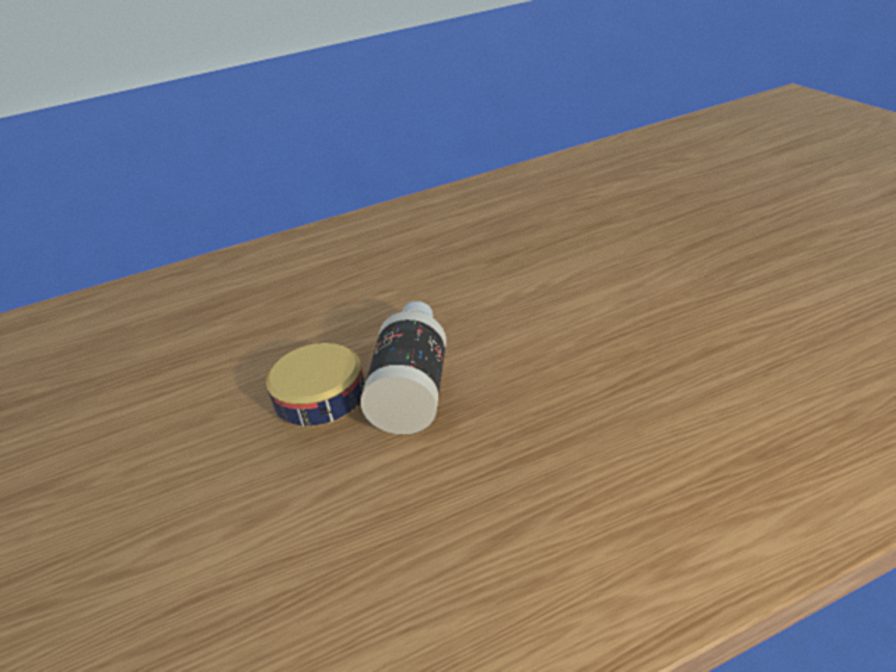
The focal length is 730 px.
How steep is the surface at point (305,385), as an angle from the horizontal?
0 deg
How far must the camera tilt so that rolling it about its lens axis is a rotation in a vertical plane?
35 deg
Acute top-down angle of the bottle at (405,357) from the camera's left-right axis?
85 deg
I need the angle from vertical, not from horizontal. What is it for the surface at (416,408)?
0 deg
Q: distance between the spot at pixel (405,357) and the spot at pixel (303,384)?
0.10 m
